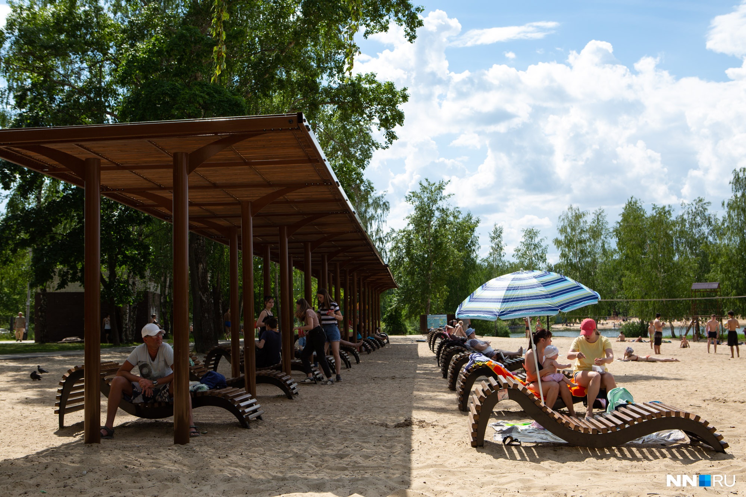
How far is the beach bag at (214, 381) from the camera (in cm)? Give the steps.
Opposite edges: (199, 381), (226, 381)
Actual size ≈ 31.3 cm
Size in pixels = 226 - 199 = 27 px
Focal length ≈ 630 px
Depth = focal length × actual size / size in pixels = 630 × 31.3 / 27 = 730.3 cm
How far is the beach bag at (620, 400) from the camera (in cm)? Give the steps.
Opposite edges: (606, 410), (633, 399)
Actual size ≈ 30.6 cm
Size in pixels = √((633 - 606)² + (410 - 399)²) = 29 px
Depth = focal length × actual size / size in pixels = 630 × 30.6 / 29 = 664.8 cm
